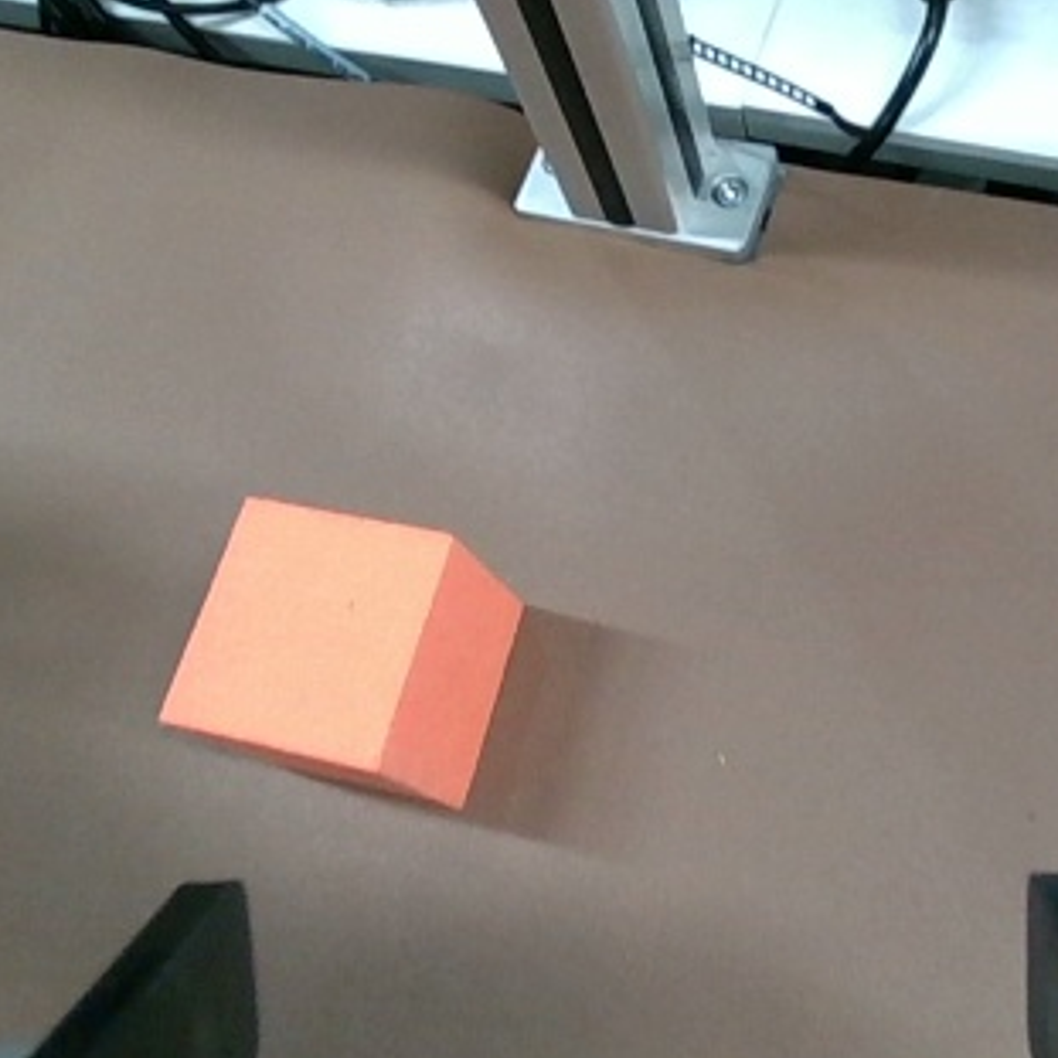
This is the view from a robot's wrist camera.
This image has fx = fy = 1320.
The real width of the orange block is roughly 81 mm.
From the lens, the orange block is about 318 mm away.
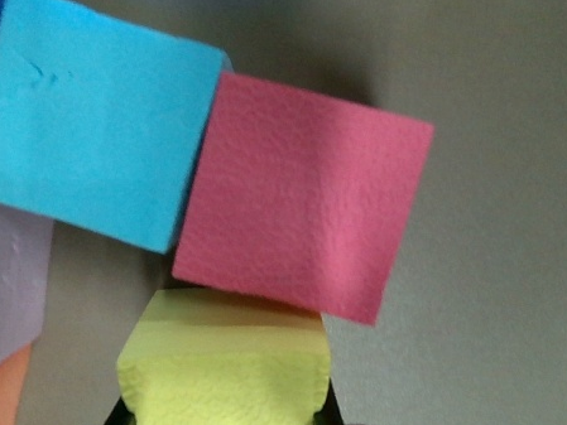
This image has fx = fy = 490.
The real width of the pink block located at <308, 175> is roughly 59 mm.
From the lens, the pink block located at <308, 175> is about 134 mm away.
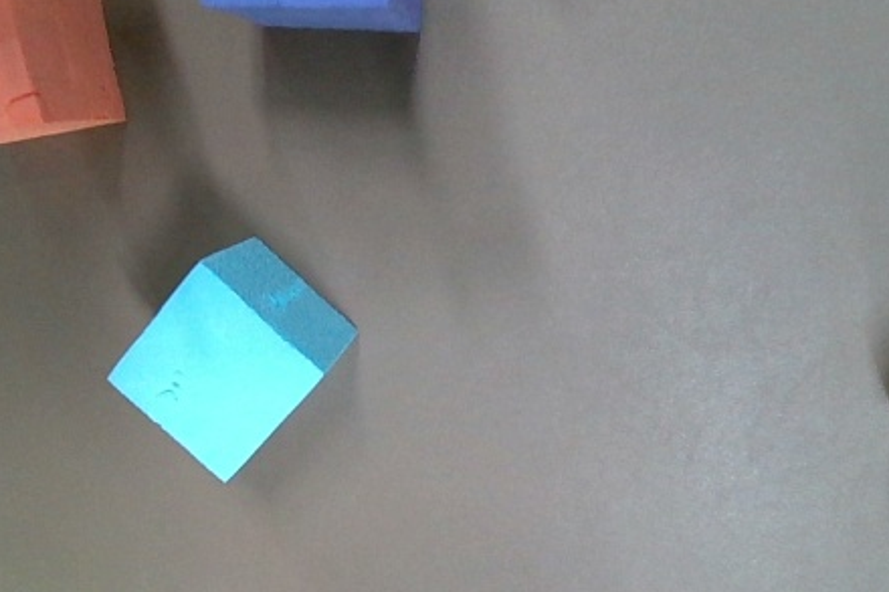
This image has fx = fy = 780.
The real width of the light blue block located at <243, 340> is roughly 78 mm.
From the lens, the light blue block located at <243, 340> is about 271 mm away.
